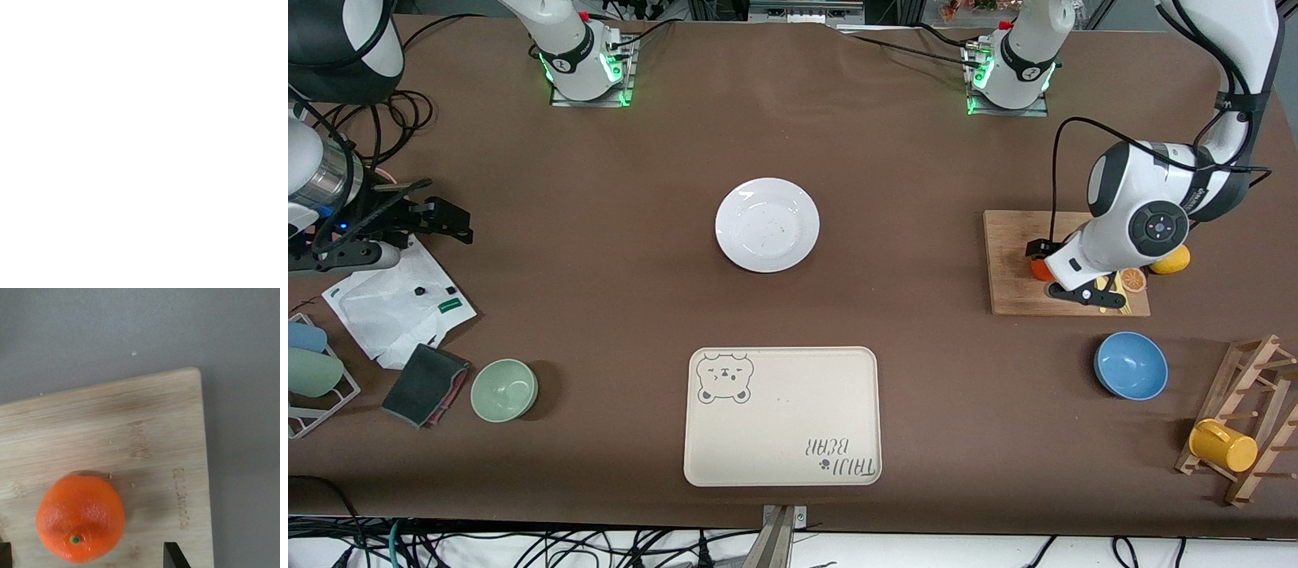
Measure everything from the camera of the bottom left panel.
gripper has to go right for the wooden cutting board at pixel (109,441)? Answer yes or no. yes
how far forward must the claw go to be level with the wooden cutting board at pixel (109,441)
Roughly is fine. approximately 0.07 meters
